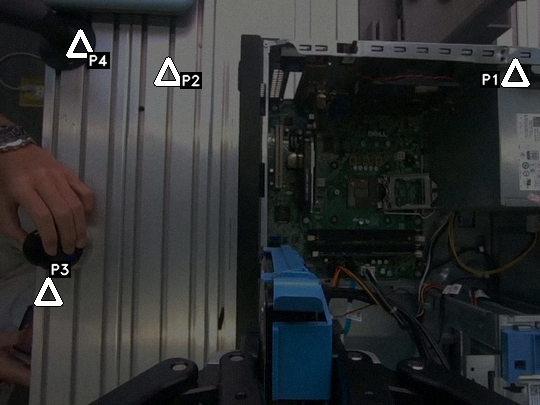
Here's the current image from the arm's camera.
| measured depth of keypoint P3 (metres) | 0.46 |
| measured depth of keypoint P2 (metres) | 0.48 |
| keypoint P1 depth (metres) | 0.33 |
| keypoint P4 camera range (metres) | 0.47 |
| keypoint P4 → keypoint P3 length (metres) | 0.35 |
